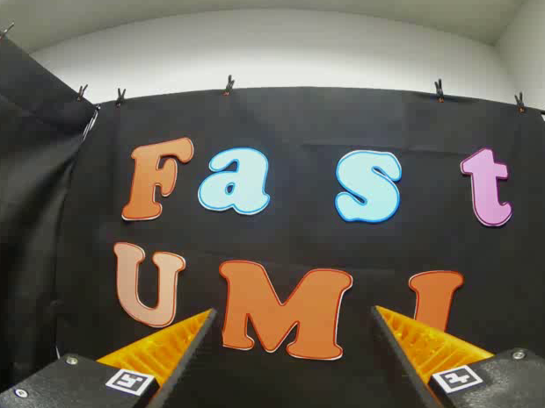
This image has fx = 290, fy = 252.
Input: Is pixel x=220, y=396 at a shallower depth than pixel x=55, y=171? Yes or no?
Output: Yes
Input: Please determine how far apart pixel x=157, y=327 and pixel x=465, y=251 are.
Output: 95.6 centimetres
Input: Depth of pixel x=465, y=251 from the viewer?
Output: 67.5 centimetres
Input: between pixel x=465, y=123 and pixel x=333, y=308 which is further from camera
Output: Pixel x=465, y=123
